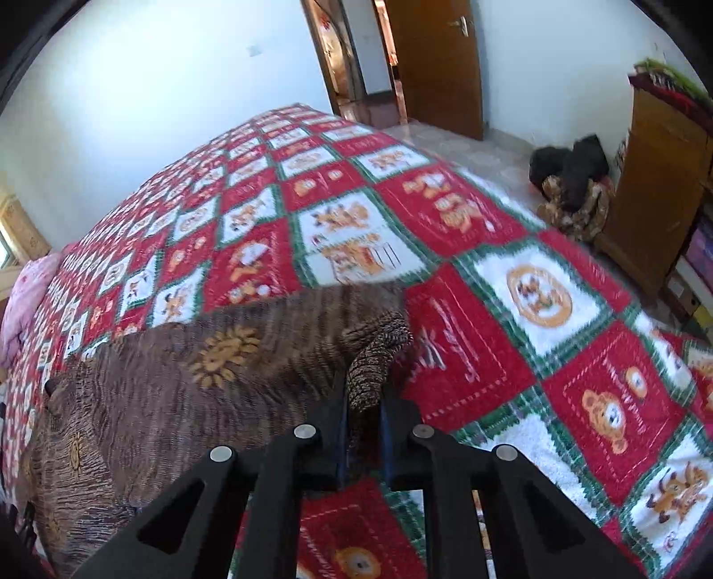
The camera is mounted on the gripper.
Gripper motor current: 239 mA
- Tell me the distance from the viewpoint to the bedspread @ (x=490, y=276). Use m. Answer in JSON.
- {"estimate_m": 0.167}
- How far off is the surface at (x=435, y=466) from whoever took this picture? Use m. Answer in JSON.
- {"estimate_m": 0.062}
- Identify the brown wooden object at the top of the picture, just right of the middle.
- It is a door with a metal handle.
- What distance is the surface at (x=486, y=147) from the camera at? Use m. Answer in JSON.
- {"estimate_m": 1.577}
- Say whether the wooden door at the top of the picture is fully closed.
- No, the wooden door is standing open.
- The point @ (x=178, y=392) is how far from the camera? Use m. Answer in JSON.
- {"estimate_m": 0.163}
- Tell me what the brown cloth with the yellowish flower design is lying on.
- The brown cloth is lying on a red, white and green patchwork-patterned bed cover.
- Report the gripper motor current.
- The gripper motor current is 239 mA.
